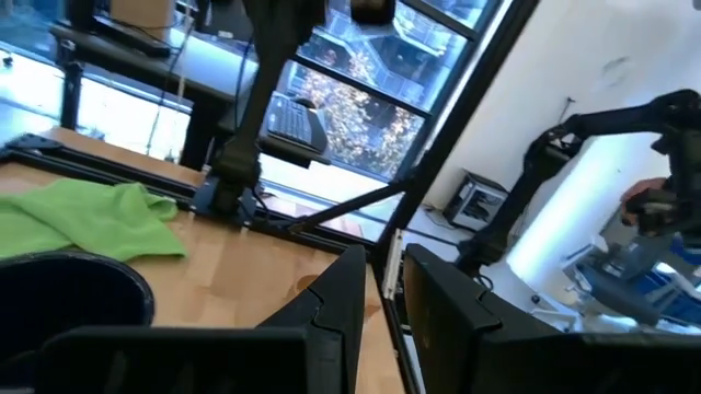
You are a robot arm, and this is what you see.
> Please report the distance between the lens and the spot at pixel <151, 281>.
About 0.53m from the camera.
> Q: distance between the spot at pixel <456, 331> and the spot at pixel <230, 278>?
~0.60m
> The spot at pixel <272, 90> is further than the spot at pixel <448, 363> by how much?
Close to 0.54m.
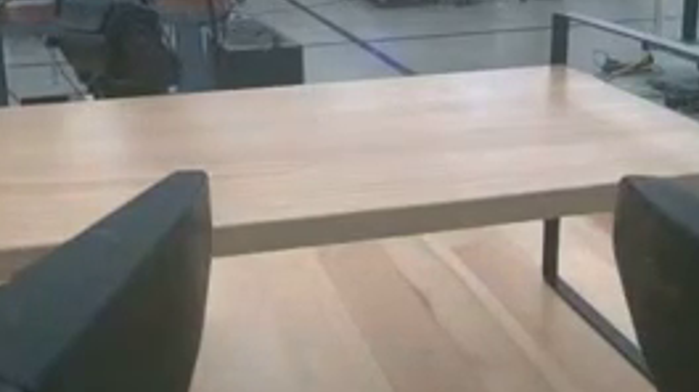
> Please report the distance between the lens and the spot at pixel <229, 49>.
About 2.68m from the camera.
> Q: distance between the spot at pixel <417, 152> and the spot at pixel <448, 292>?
~0.22m
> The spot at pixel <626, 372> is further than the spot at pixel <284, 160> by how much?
Close to 0.11m.
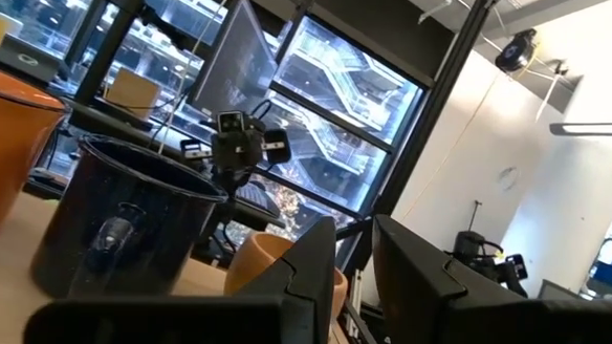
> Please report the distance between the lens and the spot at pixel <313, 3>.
About 3.50m from the camera.
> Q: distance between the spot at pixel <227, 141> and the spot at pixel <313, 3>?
~3.37m
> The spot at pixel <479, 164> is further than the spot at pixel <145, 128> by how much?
Close to 2.53m.
